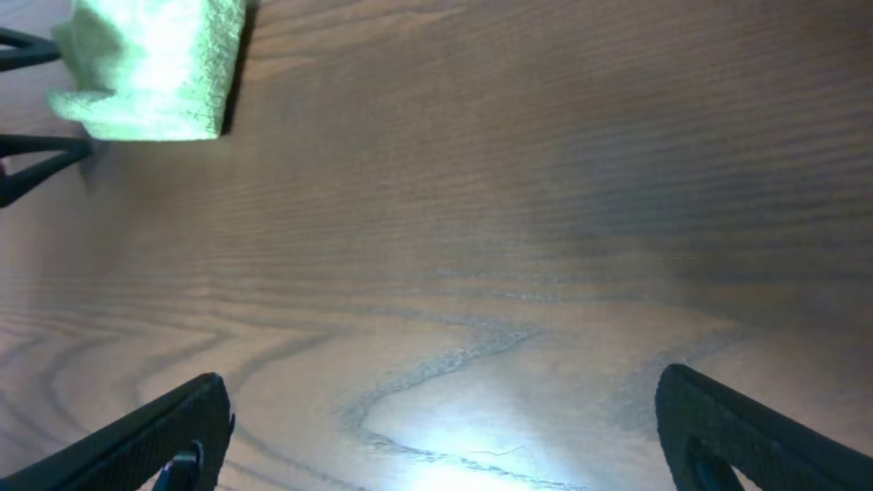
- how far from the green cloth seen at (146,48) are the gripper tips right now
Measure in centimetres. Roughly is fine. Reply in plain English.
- Measured at the fingertips, my distance to the green cloth is 35 cm.
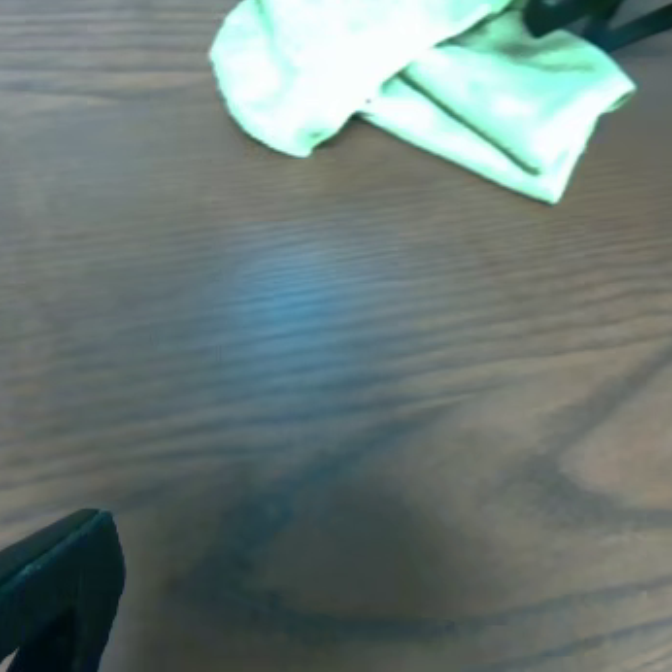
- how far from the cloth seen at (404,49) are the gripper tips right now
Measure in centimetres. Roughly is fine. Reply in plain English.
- Measured at the fingertips, my distance to the cloth seen at (404,49) is 26 cm.
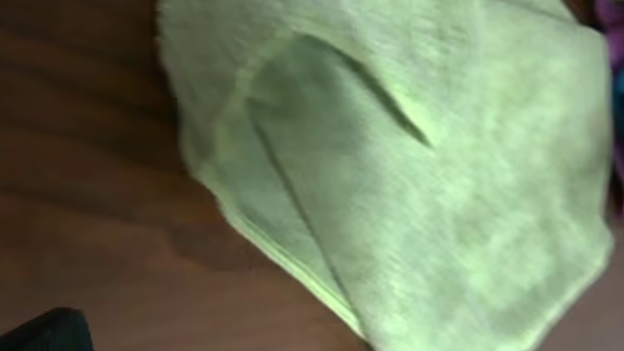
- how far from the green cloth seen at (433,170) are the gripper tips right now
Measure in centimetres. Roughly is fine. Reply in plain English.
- Measured at the fingertips, my distance to the green cloth seen at (433,170) is 13 cm.
